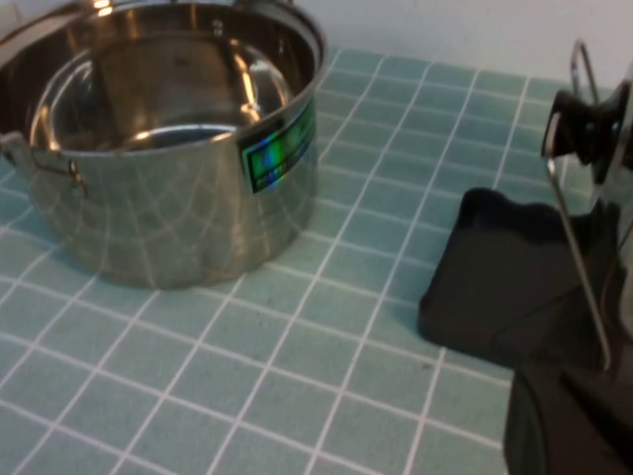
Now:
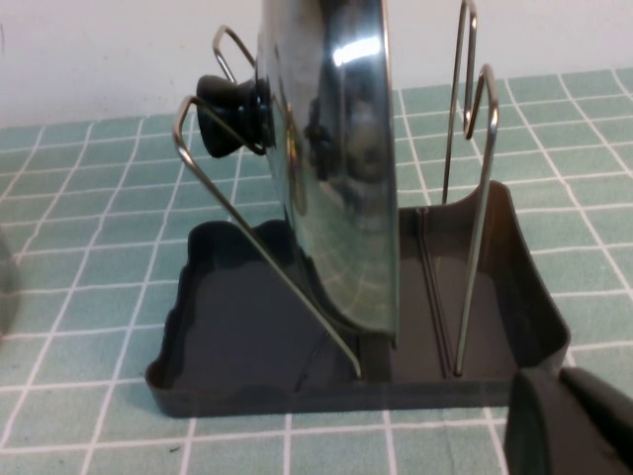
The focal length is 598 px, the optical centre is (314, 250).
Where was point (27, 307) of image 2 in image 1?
[318, 212]
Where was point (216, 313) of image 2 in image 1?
[471, 267]
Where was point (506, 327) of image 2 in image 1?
out of view
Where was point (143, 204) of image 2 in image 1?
[418, 149]
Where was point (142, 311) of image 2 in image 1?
[409, 246]
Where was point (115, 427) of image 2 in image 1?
[381, 332]
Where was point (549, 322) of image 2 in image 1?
out of view
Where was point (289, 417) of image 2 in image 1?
hidden
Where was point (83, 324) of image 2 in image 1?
[361, 241]
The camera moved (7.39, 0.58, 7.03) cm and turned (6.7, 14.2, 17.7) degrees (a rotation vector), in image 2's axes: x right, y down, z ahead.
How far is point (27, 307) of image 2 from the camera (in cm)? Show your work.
In image 1: (318, 212)
Lens distortion: small
Without the rotation = (318, 212) rotated by (-6.7, -14.2, -17.7) degrees = (168, 305)
Parallax in x = 168 − 27 = 141 px
Pixels from centre = 168 − 314 = -146 px
Depth = (focal length × move right − pixels from centre × move ahead) / parallax = (598 × 7.39 − (-146) × 7.03) / 141 = (4419.22 − (-1026.38)) / 141 = 5445.6 / 141 = 38.6 cm
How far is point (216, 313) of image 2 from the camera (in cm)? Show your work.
In image 1: (471, 267)
Lens distortion: small
Without the rotation = (471, 267) rotated by (-6.7, -14.2, -17.7) degrees = (330, 310)
Parallax in x = 330 − 216 = 114 px
Pixels from centre = 330 − 314 = 16 px
Depth = (focal length × move right − pixels from centre × move ahead) / parallax = (598 × 7.39 − 16 × 7.03) / 114 = (4419.22 − 112.48) / 114 = 4306.74 / 114 = 37.8 cm
